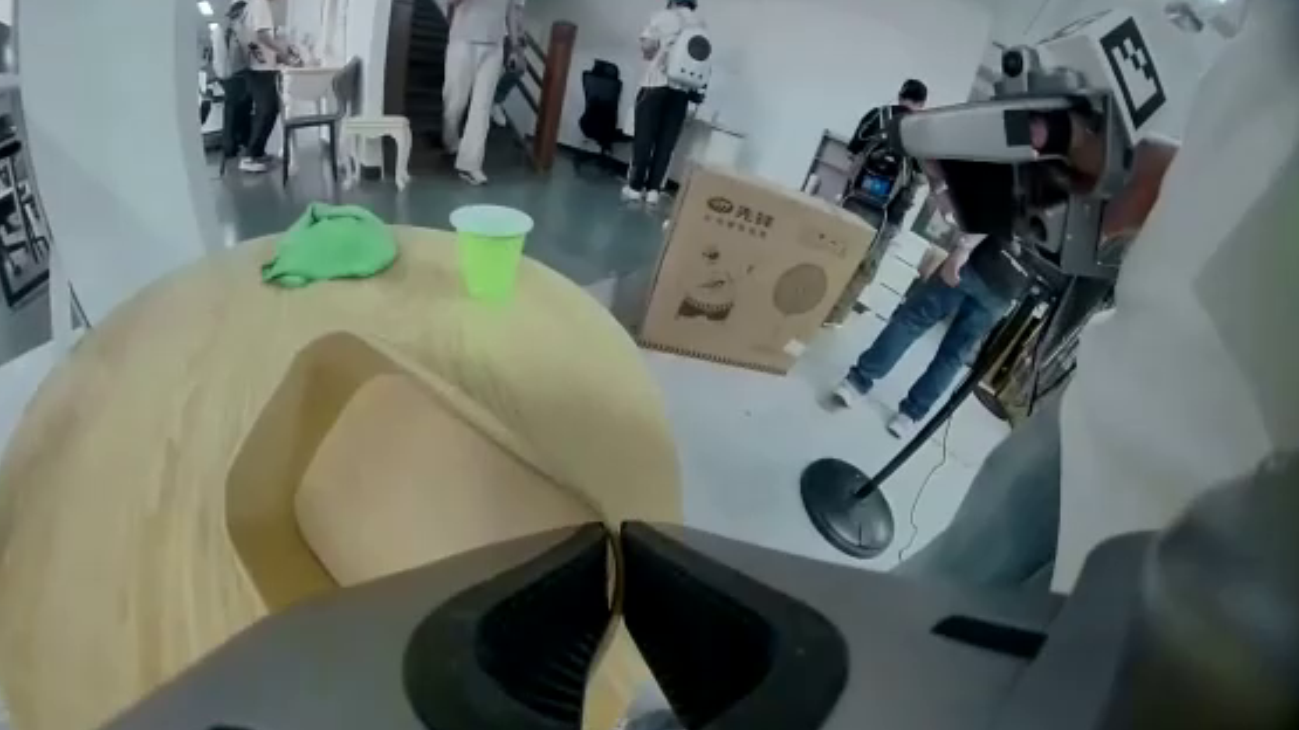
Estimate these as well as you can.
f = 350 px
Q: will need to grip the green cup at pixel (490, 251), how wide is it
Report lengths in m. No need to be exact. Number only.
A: 0.06
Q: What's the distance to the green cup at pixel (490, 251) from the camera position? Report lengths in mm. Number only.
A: 306
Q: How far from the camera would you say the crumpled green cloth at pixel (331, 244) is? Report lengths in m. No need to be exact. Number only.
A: 0.32
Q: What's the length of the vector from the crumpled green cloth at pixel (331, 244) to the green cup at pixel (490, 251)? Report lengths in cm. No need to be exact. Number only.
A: 20
